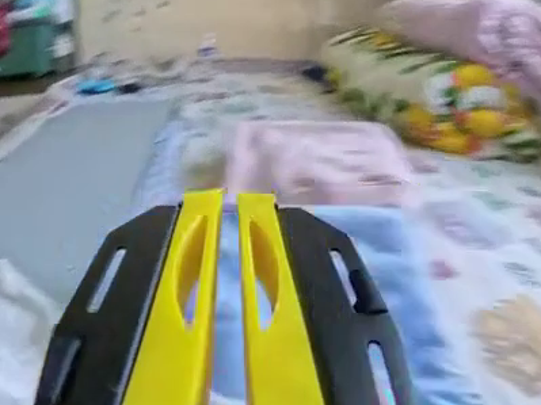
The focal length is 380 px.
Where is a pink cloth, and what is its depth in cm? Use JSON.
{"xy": [311, 164], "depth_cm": 83.5}
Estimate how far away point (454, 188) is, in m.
1.088
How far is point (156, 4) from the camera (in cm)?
253.3
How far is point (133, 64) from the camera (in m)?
2.264
